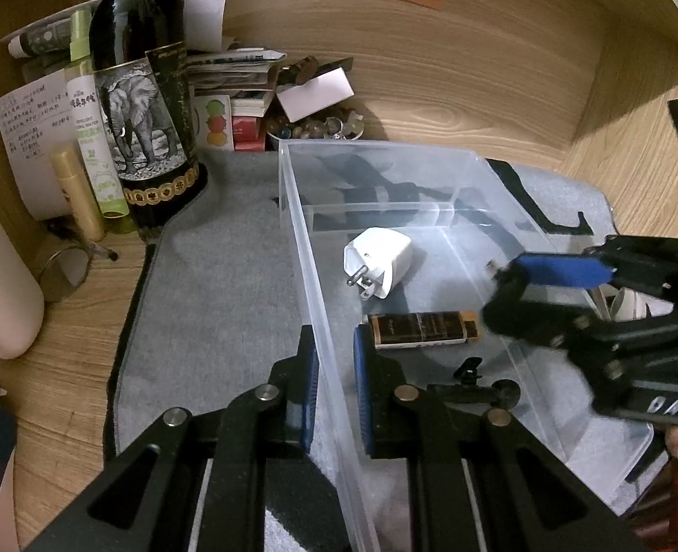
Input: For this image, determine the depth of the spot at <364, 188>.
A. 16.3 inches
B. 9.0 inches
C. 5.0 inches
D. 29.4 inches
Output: B
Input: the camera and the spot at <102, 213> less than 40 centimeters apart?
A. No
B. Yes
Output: B
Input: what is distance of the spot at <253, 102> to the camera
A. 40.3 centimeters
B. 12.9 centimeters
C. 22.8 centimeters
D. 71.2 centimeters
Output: C
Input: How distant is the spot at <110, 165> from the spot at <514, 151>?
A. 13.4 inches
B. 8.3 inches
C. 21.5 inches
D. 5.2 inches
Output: C
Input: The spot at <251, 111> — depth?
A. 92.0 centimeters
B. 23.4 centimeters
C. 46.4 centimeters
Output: B
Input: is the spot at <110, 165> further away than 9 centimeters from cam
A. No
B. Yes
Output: B
